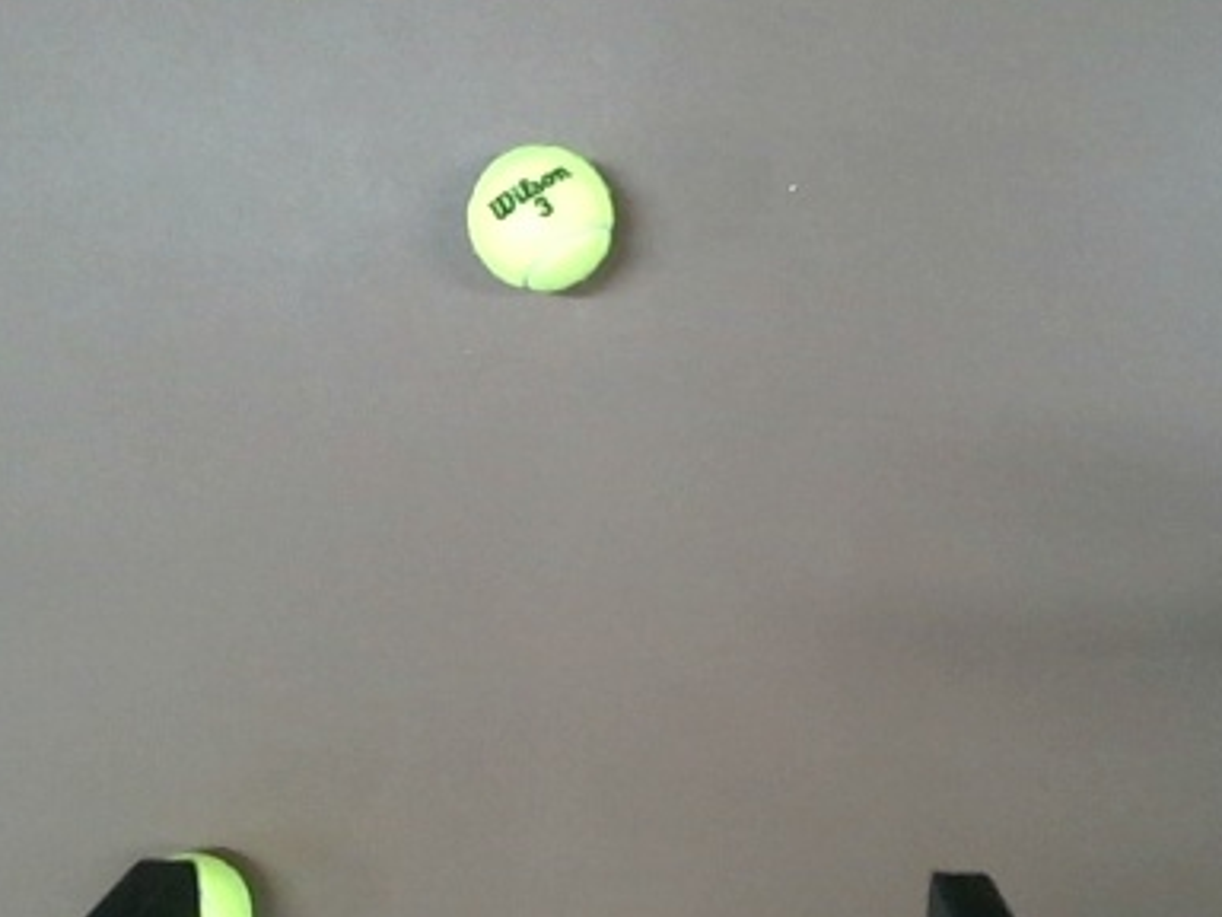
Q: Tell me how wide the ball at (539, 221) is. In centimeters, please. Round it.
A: 7 centimeters
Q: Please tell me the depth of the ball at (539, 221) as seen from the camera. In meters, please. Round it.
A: 0.56 meters
